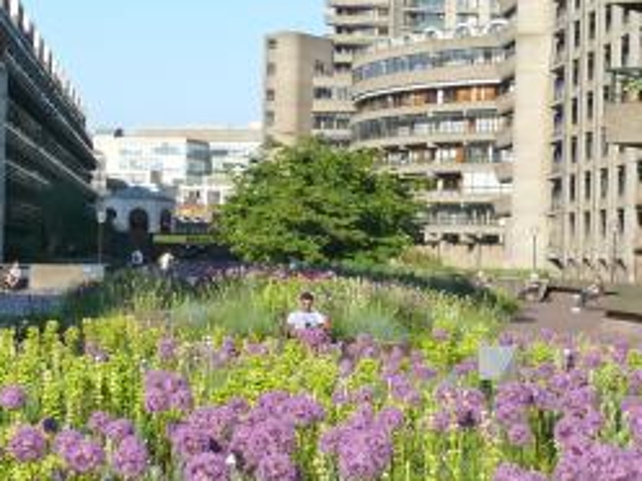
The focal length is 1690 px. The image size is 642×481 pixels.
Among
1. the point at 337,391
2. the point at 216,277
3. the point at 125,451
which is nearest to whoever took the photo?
the point at 125,451

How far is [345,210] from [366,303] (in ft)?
109

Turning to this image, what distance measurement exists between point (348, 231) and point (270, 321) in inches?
1434

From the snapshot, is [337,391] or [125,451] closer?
[125,451]

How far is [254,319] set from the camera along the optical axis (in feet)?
79.4

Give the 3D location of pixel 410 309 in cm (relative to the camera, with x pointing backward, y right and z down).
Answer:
(-2935, 155, 119)

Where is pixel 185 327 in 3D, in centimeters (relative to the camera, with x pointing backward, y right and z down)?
(-2170, -174, 111)

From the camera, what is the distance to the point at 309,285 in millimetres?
29031

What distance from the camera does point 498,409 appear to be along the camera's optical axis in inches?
353

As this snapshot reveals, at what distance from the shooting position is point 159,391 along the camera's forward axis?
9.38 m

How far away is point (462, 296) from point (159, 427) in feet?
90.6

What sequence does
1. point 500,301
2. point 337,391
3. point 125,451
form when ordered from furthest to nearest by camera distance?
point 500,301 → point 337,391 → point 125,451

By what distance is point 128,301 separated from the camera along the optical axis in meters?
27.1

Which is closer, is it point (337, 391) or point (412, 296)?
point (337, 391)

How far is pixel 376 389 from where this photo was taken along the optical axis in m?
12.2

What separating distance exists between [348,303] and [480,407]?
17.2 meters

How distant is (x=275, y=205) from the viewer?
60.2 m

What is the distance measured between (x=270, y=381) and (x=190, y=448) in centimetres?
374

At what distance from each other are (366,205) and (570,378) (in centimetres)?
5117

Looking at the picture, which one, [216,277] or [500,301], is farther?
[500,301]

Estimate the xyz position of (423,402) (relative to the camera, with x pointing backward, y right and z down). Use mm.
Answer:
(-11423, 693, 1097)

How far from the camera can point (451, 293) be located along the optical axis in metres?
38.4

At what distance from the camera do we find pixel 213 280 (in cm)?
3153
